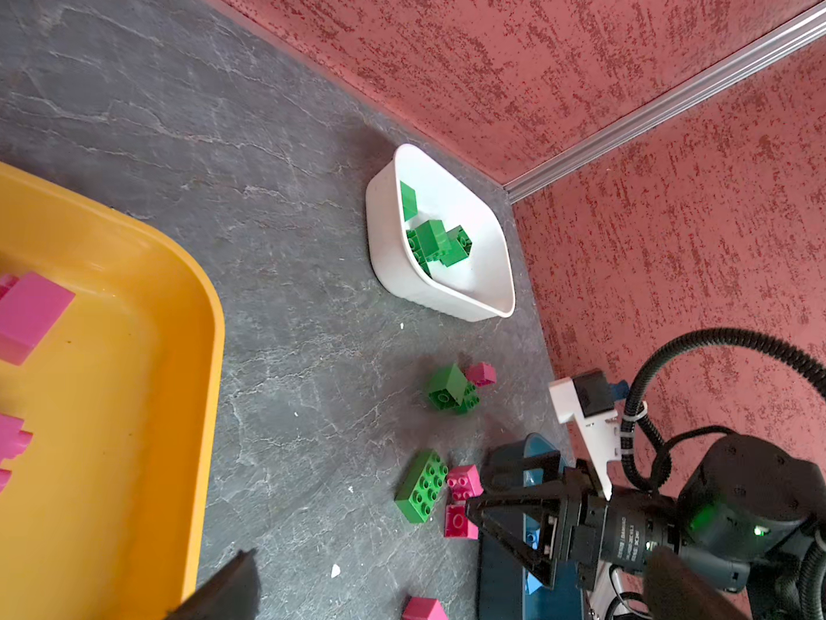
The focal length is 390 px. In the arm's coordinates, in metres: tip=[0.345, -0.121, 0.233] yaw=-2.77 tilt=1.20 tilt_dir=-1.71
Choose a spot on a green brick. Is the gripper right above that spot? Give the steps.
Green brick: pixel (416, 499)
Spot straight below the gripper: (163, 573)
Gap right in the picture ≈ 0.210 m
Gap up in the picture ≈ 0.058 m
Picture right, in the arm's axes = (cos(yaw), sin(yaw)) = (cos(-2.77), sin(-2.77)) = (-0.932, -0.363)
Picture up, in the arm's axes = (-sin(yaw), cos(yaw)) = (0.363, -0.932)
Move = gap right × picture right + gap up × picture up = 0.210 × (-0.932, -0.363) + 0.058 × (0.363, -0.932) = (-0.175, -0.130) m
Goal = tip + move = (0.345, -0.121) + (-0.175, -0.130) = (0.170, -0.251) m
Distance to move = √((-0.175)² + (-0.130)²) = 0.218 m
Lined up (within 0.02 m)? 0.218 ≥ 0.02, so no
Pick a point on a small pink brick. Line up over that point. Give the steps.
Small pink brick: pixel (8, 321)
Spot straight below the gripper: (163, 573)
Gap right in the picture ≈ -0.086 m
Gap up in the picture ≈ 0.095 m
Picture right, in the arm's axes = (cos(yaw), sin(yaw)) = (cos(-2.77), sin(-2.77)) = (-0.932, -0.363)
Picture up, in the arm's axes = (-sin(yaw), cos(yaw)) = (0.363, -0.932)
Move = gap right × picture right + gap up × picture up = -0.086 × (-0.932, -0.363) + 0.095 × (0.363, -0.932) = (0.115, -0.057) m
Goal = tip + move = (0.345, -0.121) + (0.115, -0.057) = (0.460, -0.178) m
Distance to move = √(0.115² + (-0.057)²) = 0.128 m
Already lined up (within 0.02 m)? 0.128 ≥ 0.02, so no
